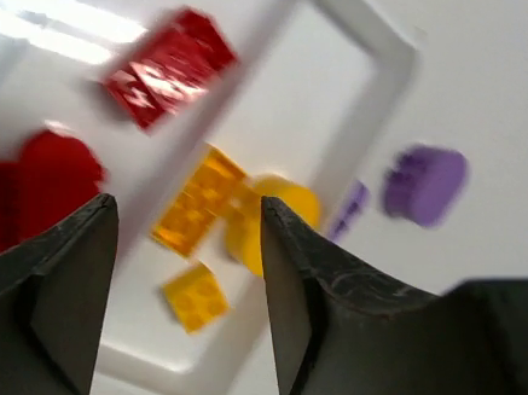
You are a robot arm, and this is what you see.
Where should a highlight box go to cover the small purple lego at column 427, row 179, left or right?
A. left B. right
B
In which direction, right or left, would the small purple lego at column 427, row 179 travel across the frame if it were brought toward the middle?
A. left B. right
A
